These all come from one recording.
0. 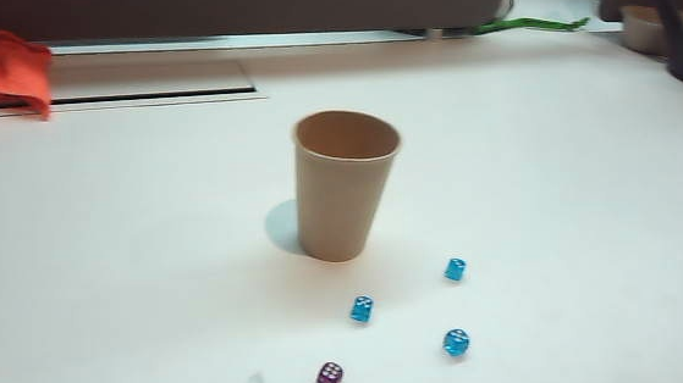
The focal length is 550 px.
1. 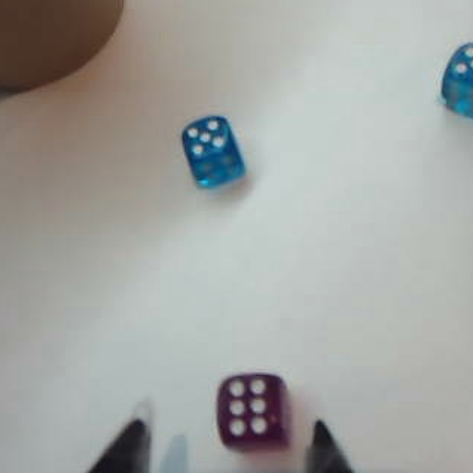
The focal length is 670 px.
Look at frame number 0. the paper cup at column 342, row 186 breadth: 6.1 centimetres
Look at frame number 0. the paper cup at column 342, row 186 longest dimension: 11.0 centimetres
